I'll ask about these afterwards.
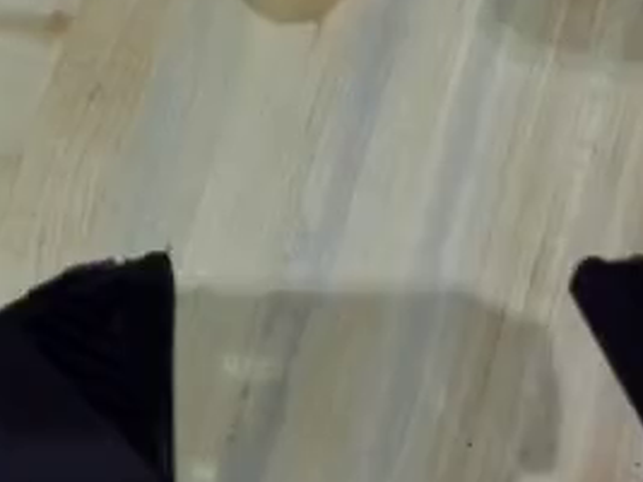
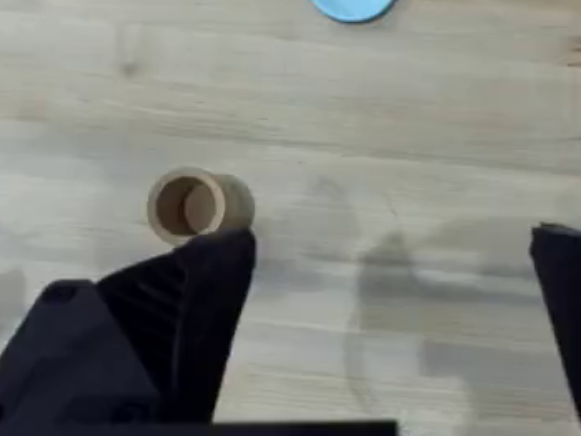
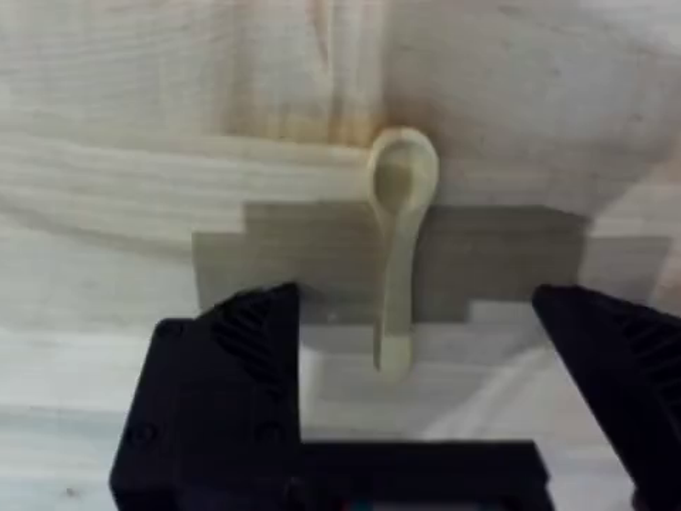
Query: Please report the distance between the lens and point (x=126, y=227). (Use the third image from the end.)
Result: Approximately 41.3 cm
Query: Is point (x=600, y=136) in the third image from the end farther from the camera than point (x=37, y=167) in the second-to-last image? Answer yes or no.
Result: No
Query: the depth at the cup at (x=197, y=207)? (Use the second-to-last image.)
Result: Approximately 49.8 cm
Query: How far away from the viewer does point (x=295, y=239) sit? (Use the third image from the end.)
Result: Approximately 41.9 cm
